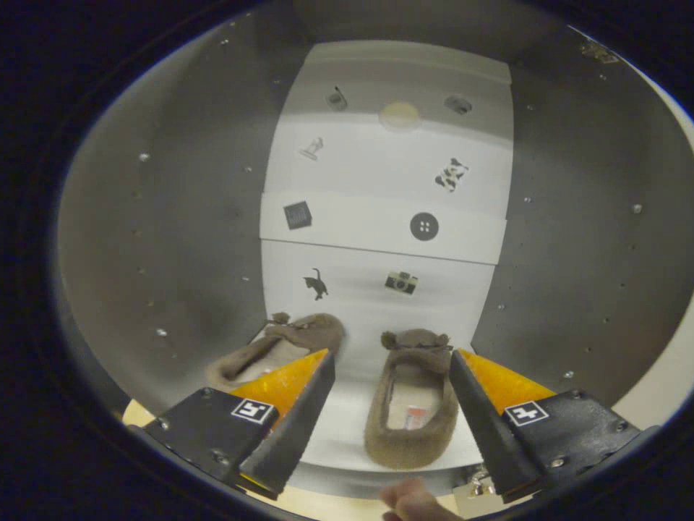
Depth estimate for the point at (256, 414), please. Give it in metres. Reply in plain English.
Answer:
Seen from the camera, the point at (256, 414) lies at a depth of 0.069 metres.
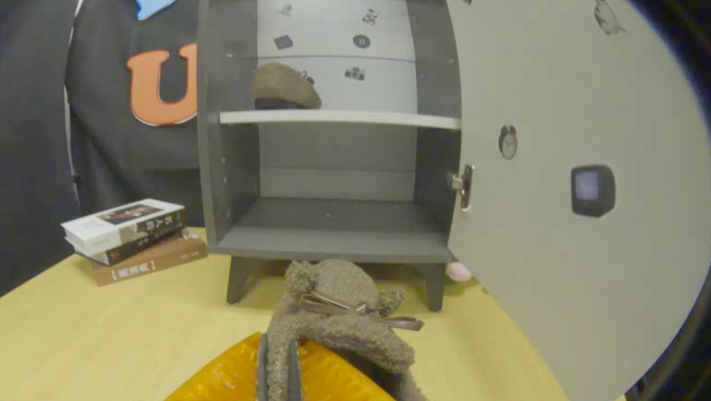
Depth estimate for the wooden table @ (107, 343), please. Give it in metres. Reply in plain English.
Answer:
Seen from the camera, the wooden table @ (107, 343) lies at a depth of 0.121 metres.
